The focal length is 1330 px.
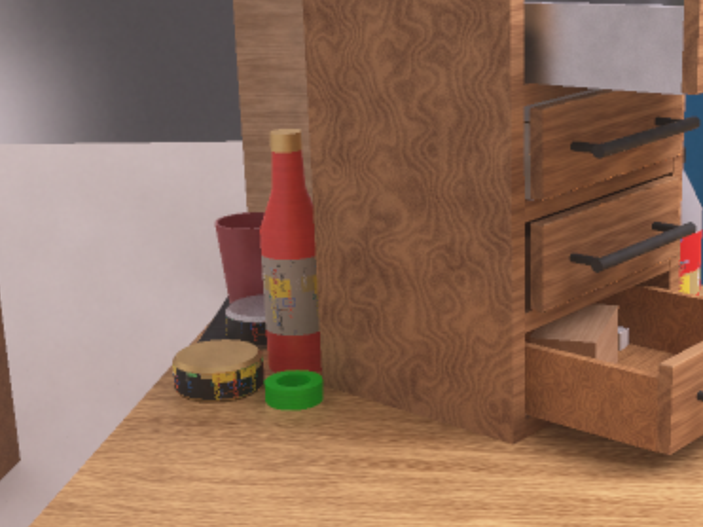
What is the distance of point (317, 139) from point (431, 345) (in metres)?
0.21

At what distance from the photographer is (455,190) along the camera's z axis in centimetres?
108.1

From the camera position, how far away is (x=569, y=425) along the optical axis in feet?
3.57

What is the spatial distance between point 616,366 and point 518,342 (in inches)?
3.22

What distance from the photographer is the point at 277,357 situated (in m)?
1.28

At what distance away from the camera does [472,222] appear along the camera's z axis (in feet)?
3.53

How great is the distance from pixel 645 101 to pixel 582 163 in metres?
0.10

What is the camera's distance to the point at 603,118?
43.22 inches

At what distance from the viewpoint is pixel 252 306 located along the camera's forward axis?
4.525 feet

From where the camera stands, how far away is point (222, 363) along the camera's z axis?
1.22 metres

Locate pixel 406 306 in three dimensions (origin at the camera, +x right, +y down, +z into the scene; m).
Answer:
(0.047, 0.037, 1.149)

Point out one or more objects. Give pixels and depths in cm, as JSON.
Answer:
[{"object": "can", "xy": [218, 370], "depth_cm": 120.7}, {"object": "bottle", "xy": [290, 260], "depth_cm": 124.9}]

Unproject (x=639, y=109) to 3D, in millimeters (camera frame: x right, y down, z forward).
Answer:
(242, -130, 1135)

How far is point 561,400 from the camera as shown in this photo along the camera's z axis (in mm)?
1089
